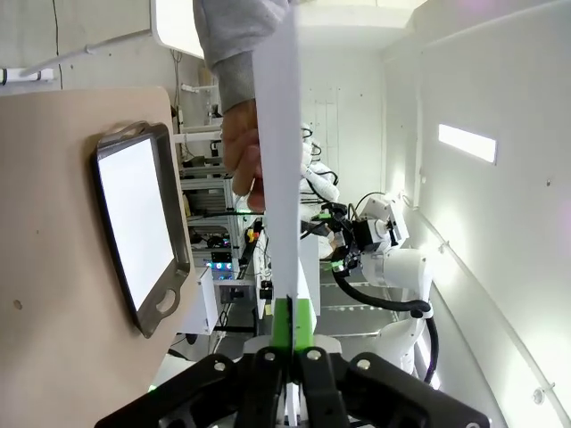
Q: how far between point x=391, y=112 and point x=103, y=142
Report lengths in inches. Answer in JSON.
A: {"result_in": 187.6}
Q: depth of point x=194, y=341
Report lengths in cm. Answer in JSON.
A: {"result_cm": 302.7}
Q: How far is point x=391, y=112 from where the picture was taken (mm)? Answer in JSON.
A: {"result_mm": 4539}
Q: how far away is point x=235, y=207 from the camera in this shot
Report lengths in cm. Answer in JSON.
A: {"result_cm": 218.2}
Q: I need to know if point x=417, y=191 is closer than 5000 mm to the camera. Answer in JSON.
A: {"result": true}
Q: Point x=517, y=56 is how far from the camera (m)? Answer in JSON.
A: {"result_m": 1.508}
